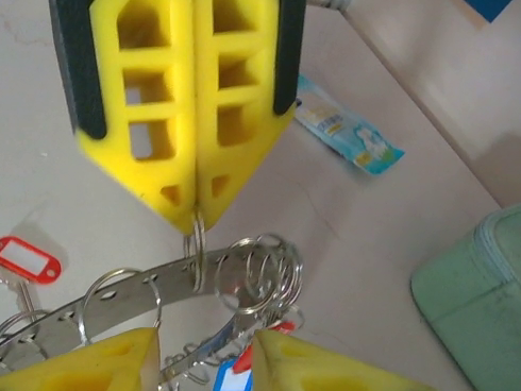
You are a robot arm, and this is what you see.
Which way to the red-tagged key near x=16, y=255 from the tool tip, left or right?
left
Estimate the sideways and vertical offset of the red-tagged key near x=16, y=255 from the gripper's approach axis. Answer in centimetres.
left: 12.9 cm; down: 8.8 cm
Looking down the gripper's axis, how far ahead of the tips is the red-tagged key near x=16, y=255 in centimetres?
around 16.4 cm
